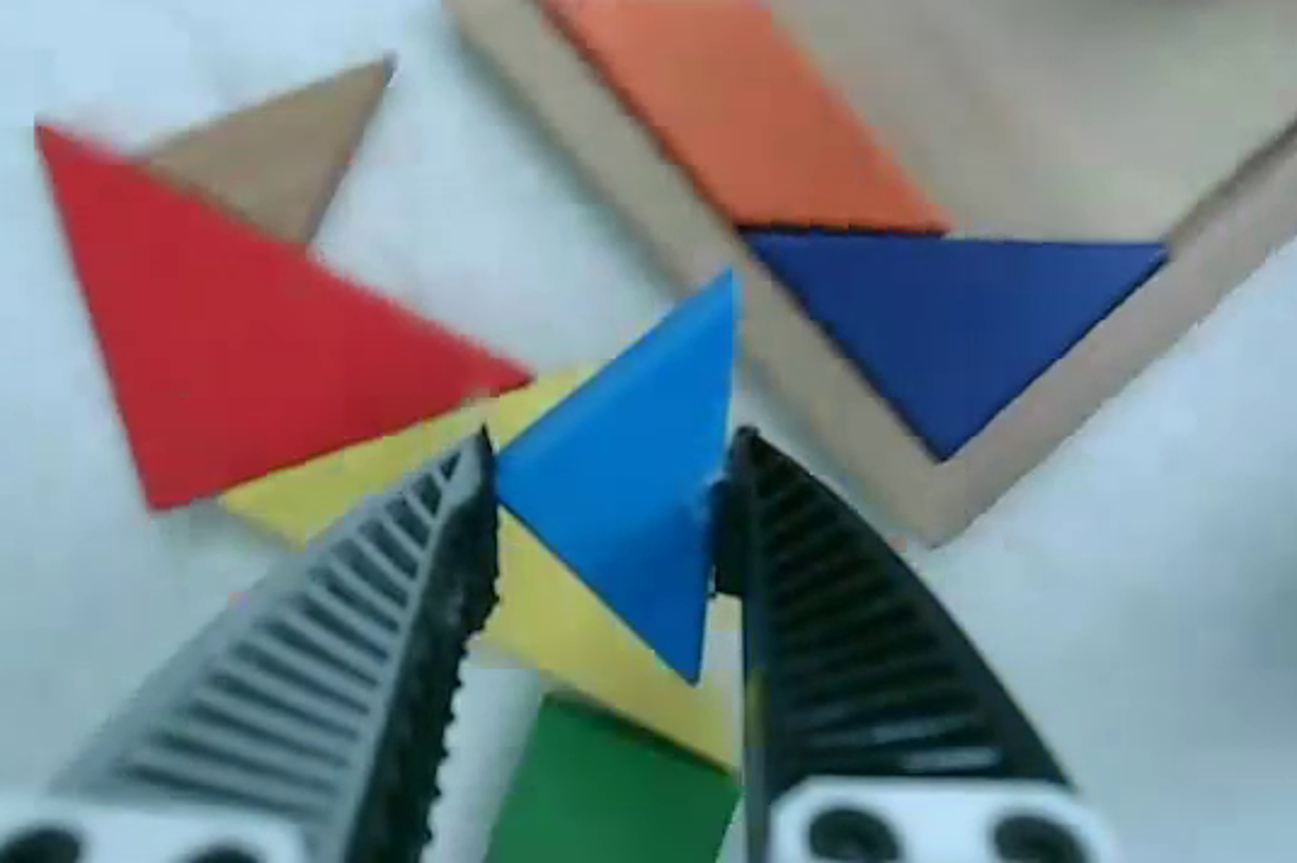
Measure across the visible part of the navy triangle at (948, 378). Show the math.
Actual size ≈ 3.5 cm
Opposite edges: (944, 459), (955, 241)
Apparent size = √((955 − 944)² + (459 − 241)²) = 218 px
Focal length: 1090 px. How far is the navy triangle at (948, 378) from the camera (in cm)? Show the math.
Distance from the camera = focal length × actual size / apparent size = 1090 × 3.5 / 218 = 17.5 cm
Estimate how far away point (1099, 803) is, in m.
0.179
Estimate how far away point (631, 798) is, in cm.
18.0
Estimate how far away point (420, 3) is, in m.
0.189
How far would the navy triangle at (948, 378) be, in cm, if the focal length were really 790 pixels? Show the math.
Distance from the camera = focal length × actual size / apparent size = 790 × 3.5 / 218 = 12.7 cm
